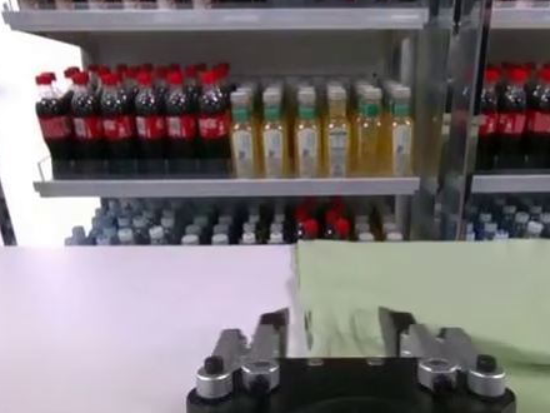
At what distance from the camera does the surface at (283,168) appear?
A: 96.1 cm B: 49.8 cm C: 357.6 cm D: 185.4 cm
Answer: A
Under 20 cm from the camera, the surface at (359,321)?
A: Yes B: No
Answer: B
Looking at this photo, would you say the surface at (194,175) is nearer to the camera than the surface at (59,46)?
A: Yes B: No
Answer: A
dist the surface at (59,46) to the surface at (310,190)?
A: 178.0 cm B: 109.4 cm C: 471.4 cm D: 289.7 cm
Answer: B
